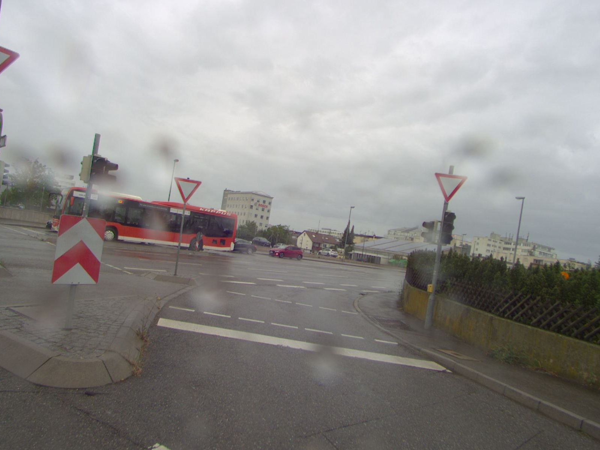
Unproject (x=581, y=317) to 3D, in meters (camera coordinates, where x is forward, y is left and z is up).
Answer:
(6.75, -4.91, -1.55)

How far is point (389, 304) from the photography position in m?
14.9

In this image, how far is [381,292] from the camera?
20547mm

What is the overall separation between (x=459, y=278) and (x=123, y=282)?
8.90 meters

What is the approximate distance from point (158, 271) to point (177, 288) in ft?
11.9

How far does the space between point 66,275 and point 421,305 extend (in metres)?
10.1

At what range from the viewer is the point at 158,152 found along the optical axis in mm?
10769

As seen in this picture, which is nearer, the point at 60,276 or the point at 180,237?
the point at 60,276

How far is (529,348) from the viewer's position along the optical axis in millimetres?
7239

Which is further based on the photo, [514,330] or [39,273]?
[39,273]

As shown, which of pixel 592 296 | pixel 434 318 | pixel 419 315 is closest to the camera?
pixel 592 296

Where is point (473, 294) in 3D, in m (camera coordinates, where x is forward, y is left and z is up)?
(9.13, -4.16, -1.61)

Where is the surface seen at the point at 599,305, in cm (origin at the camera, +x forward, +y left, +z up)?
(656, -506, -131)

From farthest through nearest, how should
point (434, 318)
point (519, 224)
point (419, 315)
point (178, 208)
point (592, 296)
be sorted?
1. point (519, 224)
2. point (178, 208)
3. point (419, 315)
4. point (434, 318)
5. point (592, 296)

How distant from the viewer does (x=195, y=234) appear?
1024 inches

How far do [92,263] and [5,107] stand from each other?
4052 millimetres

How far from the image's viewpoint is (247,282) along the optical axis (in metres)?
14.1

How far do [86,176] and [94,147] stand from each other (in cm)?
67

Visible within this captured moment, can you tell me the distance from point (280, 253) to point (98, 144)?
108 feet

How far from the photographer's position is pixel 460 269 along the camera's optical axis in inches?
410

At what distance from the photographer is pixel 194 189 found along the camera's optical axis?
11.2 meters

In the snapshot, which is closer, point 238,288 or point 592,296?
point 592,296

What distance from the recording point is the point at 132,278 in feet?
33.6
